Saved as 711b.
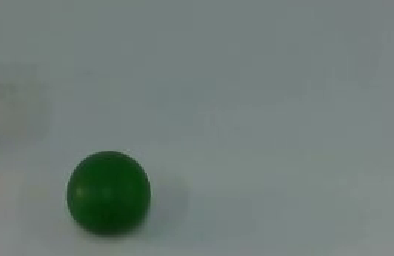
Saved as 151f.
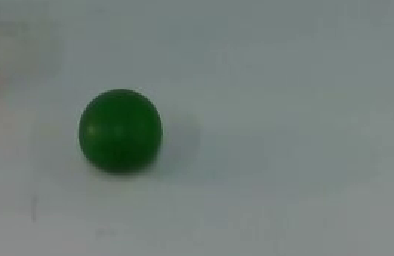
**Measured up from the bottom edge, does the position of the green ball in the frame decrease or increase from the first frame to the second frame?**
increase

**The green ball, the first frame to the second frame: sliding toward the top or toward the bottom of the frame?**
toward the top

